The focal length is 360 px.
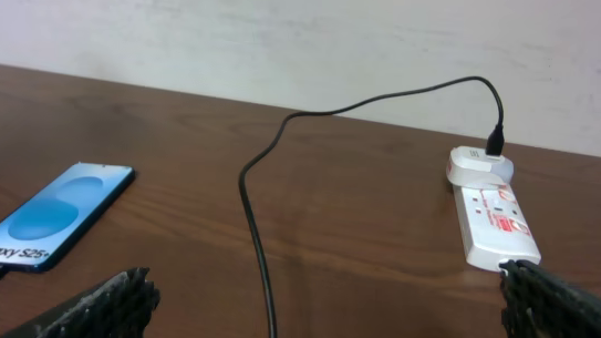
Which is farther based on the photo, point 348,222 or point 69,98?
point 69,98

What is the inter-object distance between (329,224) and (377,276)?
8.0 centimetres

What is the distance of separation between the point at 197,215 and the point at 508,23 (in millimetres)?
496

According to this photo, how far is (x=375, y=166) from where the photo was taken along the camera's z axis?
18.92 inches

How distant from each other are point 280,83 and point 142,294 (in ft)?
1.830

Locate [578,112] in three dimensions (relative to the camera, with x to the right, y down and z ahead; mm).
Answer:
(431, -88, 531)

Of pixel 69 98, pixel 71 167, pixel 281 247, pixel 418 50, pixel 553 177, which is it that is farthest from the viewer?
pixel 69 98

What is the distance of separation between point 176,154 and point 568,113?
589 mm

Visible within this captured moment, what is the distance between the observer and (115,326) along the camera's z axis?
7.9 cm

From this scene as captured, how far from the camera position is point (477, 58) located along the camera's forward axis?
53.0cm

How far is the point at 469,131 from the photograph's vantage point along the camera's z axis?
58.5 cm

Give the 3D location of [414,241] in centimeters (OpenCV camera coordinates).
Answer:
(11.6, 7.3, 35.9)

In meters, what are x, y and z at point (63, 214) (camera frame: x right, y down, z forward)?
(-0.229, 0.044, 0.358)

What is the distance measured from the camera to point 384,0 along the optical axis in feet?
1.712

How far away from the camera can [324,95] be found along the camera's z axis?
614 mm

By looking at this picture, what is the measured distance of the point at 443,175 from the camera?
0.468 m

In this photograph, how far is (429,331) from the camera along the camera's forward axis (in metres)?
0.271

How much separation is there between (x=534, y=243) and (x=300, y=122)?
1.231ft

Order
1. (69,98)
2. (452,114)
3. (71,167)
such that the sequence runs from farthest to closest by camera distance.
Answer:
1. (69,98)
2. (452,114)
3. (71,167)

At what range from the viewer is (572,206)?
42.0cm

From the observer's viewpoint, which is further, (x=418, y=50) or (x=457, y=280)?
(x=418, y=50)

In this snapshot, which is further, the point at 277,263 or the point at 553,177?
the point at 553,177

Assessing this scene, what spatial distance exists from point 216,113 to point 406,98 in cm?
31.7
